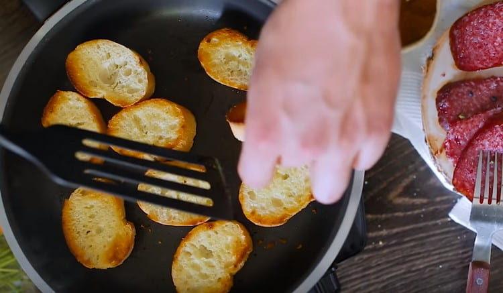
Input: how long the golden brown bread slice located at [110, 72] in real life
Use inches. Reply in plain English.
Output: 3.0 inches or so.
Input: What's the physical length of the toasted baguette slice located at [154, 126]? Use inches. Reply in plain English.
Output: It's 2.8 inches long.
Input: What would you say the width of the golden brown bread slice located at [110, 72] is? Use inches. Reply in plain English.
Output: Around 1.8 inches across.
